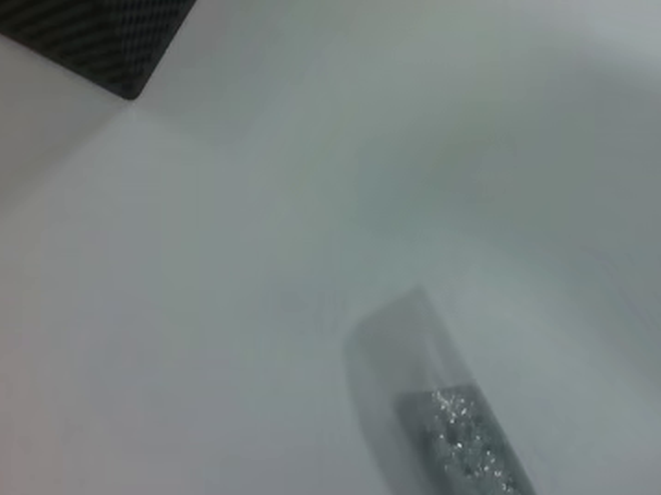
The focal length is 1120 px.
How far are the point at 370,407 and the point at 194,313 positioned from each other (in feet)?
0.115

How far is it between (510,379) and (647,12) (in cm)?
7.8

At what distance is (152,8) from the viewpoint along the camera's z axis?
0.624 ft

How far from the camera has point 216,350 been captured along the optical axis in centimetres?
19.9

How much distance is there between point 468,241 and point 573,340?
2.6 cm

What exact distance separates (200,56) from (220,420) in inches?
2.68

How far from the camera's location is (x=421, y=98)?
21.2cm

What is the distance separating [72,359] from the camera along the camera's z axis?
7.77 inches

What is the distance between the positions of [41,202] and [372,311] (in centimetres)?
6.3

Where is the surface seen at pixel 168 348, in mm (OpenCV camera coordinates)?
(-28, 18, 198)

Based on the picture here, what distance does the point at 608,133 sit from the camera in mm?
211

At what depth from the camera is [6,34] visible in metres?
0.208

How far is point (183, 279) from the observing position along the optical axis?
201mm

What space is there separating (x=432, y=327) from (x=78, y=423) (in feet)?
0.209

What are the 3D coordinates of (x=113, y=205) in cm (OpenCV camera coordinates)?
(-3.9, -0.8, 20.4)

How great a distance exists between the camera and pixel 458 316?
0.662 feet

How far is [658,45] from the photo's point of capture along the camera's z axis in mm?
216

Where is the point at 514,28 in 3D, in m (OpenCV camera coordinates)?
(0.036, -0.042, 0.216)
